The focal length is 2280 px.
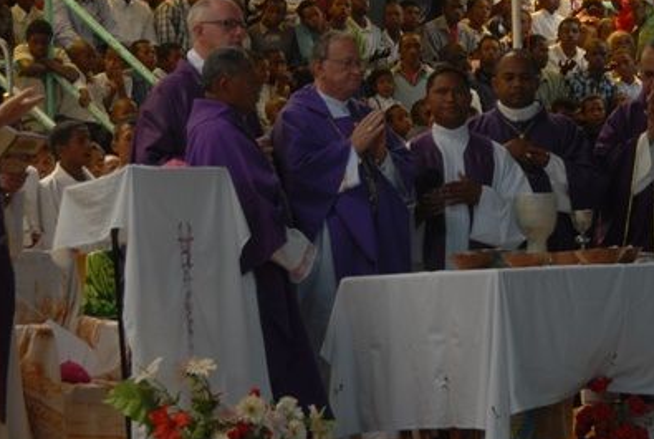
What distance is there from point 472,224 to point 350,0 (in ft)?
24.9

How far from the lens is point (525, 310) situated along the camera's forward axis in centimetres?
738

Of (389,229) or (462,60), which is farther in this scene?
(462,60)

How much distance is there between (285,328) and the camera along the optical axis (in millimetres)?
7775

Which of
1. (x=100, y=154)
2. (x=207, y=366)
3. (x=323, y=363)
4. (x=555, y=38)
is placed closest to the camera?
(x=207, y=366)

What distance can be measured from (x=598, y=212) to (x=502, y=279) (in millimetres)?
2287

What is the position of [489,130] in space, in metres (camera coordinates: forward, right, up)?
(9.41, 0.67, 0.37)

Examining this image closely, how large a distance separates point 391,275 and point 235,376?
0.68 metres

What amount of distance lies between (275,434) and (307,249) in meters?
1.08

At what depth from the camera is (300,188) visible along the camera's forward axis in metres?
8.11

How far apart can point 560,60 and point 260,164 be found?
32.2ft

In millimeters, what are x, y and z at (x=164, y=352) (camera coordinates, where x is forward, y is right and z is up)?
(7188, -509, -416)

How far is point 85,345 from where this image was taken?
8.54m

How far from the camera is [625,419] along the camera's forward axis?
25.4ft

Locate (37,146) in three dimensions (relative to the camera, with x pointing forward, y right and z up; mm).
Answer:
(7035, -892, 224)

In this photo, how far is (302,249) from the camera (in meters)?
7.78

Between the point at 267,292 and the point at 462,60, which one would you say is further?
the point at 462,60

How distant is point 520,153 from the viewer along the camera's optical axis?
356 inches

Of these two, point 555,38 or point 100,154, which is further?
point 555,38

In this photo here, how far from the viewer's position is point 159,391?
22.6ft

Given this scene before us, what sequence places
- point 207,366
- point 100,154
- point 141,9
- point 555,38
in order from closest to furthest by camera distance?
point 207,366
point 100,154
point 141,9
point 555,38

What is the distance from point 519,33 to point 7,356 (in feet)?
13.4

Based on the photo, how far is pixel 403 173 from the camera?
8.65 metres
